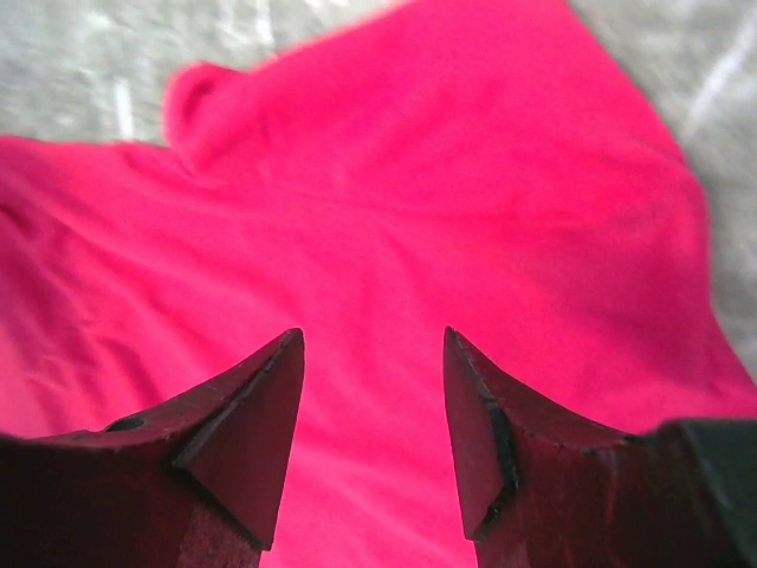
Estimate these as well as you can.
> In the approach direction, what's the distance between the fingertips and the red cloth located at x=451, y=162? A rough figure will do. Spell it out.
Three inches.
